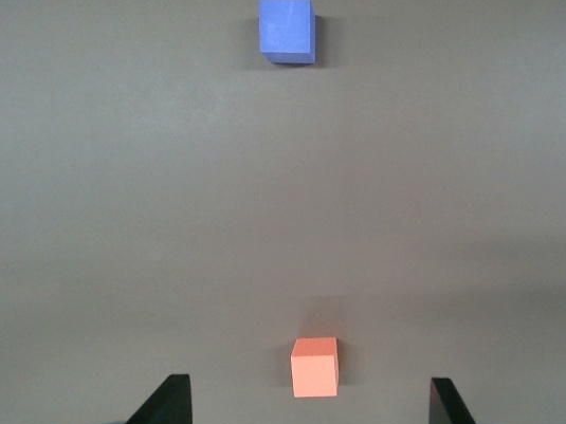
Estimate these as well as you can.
Please give the horizontal and the vertical move that line up the jaws with the blue block at (x=286, y=18).
left by 5.0 centimetres and up by 27.7 centimetres

Estimate the left/right move needed to align the gripper with the orange block at (x=313, y=355).
left by 2.4 centimetres

Along the gripper's forward direction, how far do the fingertips have left to the blue block at (x=286, y=18)?
34.7 centimetres

